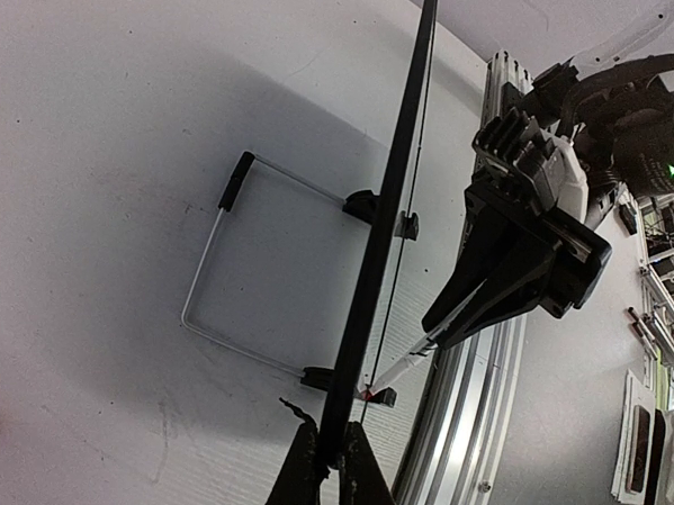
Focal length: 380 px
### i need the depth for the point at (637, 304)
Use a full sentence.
The range from the camera to the point at (637, 304) is 0.616 m.

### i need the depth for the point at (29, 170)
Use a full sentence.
The range from the camera to the point at (29, 170) is 0.222 m.

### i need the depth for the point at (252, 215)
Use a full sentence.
The range from the camera to the point at (252, 215) is 0.302 m.

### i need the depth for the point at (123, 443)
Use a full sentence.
The range from the camera to the point at (123, 443) is 0.202 m.

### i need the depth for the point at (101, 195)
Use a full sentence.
The range from the camera to the point at (101, 195) is 0.247 m.

